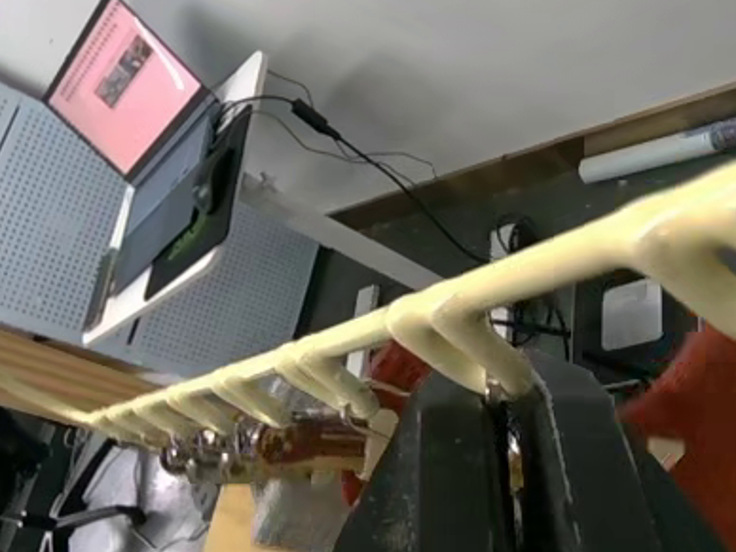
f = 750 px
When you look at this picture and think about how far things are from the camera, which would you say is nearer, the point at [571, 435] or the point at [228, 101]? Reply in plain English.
The closer one is the point at [571, 435].

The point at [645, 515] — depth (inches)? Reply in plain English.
I'd say 2.5in.

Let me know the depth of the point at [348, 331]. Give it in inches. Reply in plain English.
Maybe 4.0in.

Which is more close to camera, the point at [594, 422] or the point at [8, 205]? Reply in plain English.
The point at [594, 422] is the nearer one.

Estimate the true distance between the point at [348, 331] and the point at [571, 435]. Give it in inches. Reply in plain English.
Approximately 1.5in.

